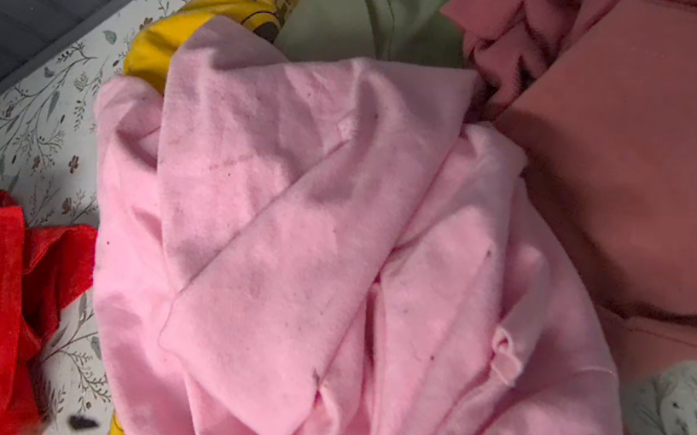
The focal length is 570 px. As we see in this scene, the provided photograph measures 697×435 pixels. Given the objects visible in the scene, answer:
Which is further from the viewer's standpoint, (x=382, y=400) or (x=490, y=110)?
(x=490, y=110)

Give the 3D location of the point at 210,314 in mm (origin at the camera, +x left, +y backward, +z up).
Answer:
(56, -231, -35)

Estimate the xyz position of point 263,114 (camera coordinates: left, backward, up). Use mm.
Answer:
(41, -263, 46)

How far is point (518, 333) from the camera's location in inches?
7.41

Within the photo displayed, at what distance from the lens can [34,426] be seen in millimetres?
481

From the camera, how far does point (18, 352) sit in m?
0.47

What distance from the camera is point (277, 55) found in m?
0.32

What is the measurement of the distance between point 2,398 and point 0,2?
401mm

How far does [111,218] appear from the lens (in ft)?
0.95

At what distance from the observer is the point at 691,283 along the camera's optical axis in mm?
236

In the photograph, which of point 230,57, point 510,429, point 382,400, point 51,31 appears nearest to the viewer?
point 510,429

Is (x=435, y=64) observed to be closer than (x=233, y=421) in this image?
No

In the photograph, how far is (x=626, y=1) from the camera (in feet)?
0.66

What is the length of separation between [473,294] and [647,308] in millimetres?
89

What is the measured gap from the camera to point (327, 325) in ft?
0.73

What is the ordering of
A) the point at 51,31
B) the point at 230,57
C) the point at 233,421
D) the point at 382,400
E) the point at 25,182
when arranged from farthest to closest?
the point at 51,31, the point at 25,182, the point at 230,57, the point at 233,421, the point at 382,400

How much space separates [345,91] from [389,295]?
0.10 metres

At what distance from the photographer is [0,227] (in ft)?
1.50

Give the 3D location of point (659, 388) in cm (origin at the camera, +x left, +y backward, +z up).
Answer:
(-13.2, -26.7, -6.6)

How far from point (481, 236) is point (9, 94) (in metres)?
0.65

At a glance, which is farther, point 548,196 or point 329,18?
point 329,18

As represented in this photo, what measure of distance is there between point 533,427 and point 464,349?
29 mm

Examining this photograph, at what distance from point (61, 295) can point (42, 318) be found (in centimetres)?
2.4
